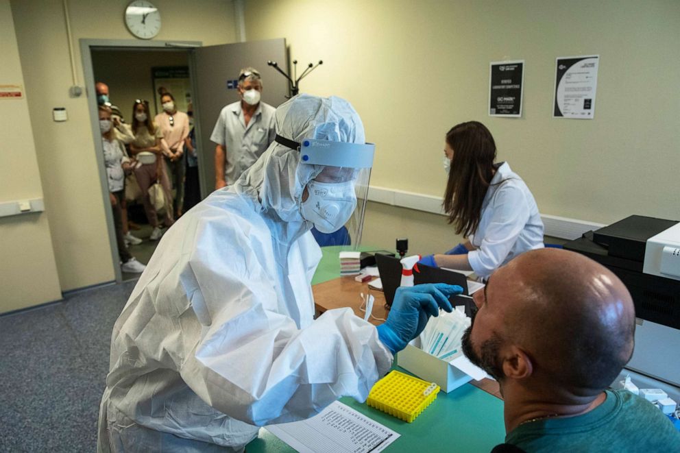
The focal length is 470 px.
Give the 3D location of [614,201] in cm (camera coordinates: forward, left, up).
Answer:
(255, -149, 13)

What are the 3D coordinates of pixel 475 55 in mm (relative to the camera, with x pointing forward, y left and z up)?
(3051, -881, 1115)

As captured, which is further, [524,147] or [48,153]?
[48,153]

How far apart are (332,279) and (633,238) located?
129 centimetres

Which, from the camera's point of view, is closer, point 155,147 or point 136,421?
point 136,421

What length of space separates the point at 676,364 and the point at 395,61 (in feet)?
8.97

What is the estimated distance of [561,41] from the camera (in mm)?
2633

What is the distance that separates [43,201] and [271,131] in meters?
1.91

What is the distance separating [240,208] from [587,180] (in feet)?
7.19

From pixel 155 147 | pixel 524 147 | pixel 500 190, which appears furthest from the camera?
pixel 155 147

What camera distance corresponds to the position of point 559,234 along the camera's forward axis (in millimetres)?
2777

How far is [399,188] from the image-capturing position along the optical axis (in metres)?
3.74

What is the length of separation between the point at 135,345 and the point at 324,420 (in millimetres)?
530

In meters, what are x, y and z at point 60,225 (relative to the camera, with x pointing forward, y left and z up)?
(4.04, 2.40, 0.01)

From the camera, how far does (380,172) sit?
387cm

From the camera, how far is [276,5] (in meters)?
4.56

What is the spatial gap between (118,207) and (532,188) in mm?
3728

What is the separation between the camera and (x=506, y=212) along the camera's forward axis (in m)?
2.30

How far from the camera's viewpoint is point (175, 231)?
1131 millimetres

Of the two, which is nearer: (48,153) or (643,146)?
(643,146)

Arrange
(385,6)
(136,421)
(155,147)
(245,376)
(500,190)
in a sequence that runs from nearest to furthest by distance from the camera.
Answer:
(245,376)
(136,421)
(500,190)
(385,6)
(155,147)

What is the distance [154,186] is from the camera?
19.4 ft

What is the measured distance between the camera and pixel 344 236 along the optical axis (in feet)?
9.40
